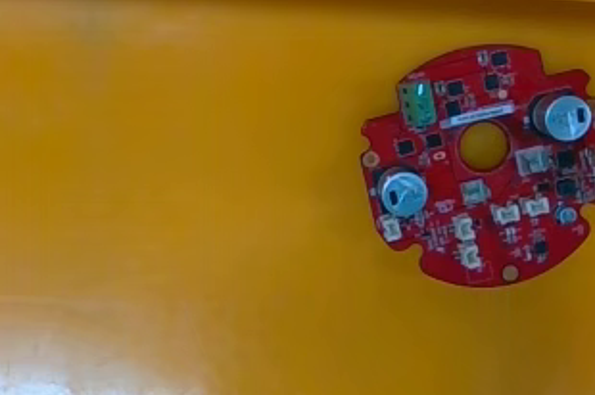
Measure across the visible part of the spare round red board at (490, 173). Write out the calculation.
Actual size ≈ 9.0 cm
Edge pixels: (463, 51), (514, 281)
Size in pixels = √((514 − 463)² + (281 − 51)²) = 236 px
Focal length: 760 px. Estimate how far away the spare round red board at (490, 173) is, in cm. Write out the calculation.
Distance from the camera = focal length × actual size / size in pixels = 760 × 9.0 / 236 = 29.0 cm
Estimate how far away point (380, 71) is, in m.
0.28
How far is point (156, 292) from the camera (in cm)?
30.7
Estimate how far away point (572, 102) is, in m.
0.26
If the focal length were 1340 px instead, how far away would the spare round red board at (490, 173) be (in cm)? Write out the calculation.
Distance from the camera = focal length × actual size / size in pixels = 1340 × 9.0 / 236 = 51.1 cm
